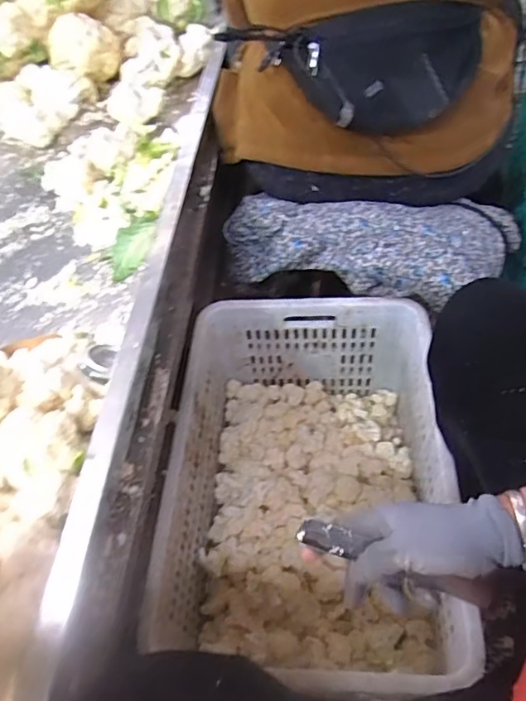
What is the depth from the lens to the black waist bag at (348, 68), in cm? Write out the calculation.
Opposite edges: (219, 41), (476, 4)
Actual span across the view ≈ 33.0 cm
Span in the image = √((476 - 219)² + (41 - 4)²) = 260 px
Focal length ≈ 540 px
Depth = focal length × actual span / span in the image = 540 × 33.0 / 260 = 68.5 cm
